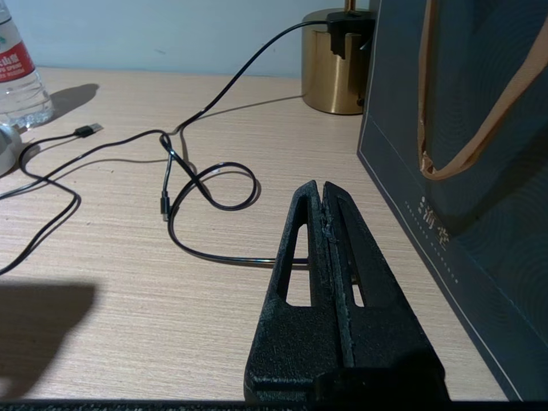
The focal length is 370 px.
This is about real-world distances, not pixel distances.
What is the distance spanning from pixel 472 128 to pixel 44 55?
669 millimetres

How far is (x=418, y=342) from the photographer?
7.0cm

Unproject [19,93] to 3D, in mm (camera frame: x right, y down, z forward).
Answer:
(-298, -132, 443)

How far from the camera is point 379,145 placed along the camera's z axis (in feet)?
1.087

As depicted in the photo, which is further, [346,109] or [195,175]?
[346,109]

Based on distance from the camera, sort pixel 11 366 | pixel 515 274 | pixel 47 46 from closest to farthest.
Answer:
1. pixel 515 274
2. pixel 11 366
3. pixel 47 46

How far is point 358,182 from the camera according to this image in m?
0.366

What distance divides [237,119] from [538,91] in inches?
14.18

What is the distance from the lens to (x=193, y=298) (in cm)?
27.2

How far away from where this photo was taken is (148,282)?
0.940 ft

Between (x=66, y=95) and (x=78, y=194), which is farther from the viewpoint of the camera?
(x=66, y=95)

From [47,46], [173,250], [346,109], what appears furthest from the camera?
[47,46]

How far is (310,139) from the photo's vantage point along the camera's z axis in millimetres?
431

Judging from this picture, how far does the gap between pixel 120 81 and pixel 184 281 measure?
407 mm

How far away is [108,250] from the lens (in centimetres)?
31.4

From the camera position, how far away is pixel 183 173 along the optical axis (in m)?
0.390

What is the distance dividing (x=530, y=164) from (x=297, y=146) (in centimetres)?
27.4

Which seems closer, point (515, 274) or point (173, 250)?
point (515, 274)

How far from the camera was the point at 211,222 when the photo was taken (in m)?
0.332

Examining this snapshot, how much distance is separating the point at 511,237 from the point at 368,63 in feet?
0.984

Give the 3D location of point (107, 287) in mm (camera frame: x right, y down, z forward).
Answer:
(-127, 63, 285)

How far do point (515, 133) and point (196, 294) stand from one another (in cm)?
22.7

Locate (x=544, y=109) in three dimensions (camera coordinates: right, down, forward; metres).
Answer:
(0.119, -0.042, 0.154)
